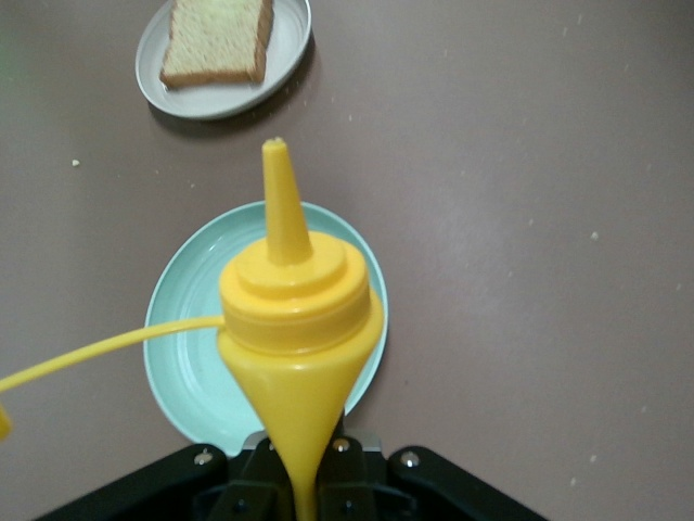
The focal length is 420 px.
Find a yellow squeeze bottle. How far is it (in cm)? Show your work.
Position in the image: (297, 339)
Edge pixels: (223, 308), (369, 355)
Apparent size = √((369 − 223)² + (355 − 308)²) = 153 px
Physical size ≈ 3.5 cm
Distance from the camera = focal length × physical size ÷ apparent size = 420 × 3.5 ÷ 153 = 9.6 cm
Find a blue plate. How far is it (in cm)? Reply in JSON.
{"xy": [198, 395], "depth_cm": 32.4}
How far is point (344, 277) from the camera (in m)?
0.096
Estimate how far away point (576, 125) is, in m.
0.346
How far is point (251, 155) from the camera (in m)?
0.408
